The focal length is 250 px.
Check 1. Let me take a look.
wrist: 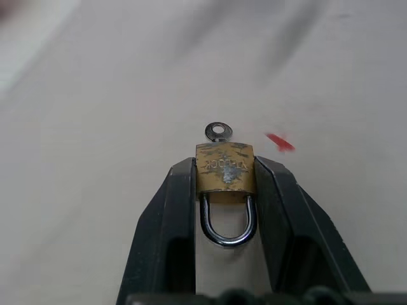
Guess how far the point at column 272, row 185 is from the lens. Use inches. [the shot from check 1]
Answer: 2.9 in
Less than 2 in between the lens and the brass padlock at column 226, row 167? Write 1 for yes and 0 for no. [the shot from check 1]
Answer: 0
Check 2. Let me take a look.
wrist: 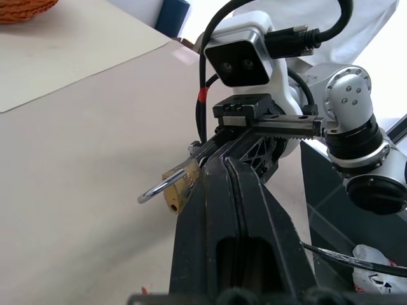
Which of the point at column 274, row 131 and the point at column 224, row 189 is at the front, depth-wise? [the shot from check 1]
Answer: the point at column 224, row 189
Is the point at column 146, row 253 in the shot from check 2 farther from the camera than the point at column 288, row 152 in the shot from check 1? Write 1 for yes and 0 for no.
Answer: 1
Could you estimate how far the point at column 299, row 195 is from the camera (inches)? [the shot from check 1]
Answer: 2.7 in
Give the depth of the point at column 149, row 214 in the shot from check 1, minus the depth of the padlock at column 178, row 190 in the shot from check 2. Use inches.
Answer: -2.4 in
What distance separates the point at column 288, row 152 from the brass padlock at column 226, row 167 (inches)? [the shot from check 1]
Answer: 1.9 in
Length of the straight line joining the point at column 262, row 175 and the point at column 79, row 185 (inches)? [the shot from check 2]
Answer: 7.0 in
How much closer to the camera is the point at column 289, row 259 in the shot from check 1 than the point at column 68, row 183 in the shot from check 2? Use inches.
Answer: 7.1 in
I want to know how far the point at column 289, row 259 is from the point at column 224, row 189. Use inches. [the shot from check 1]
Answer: 1.3 in
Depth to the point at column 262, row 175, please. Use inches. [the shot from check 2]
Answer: 7.2 in
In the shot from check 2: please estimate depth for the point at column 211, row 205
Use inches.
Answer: 2.6 in
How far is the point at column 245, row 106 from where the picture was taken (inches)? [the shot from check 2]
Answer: 6.7 in
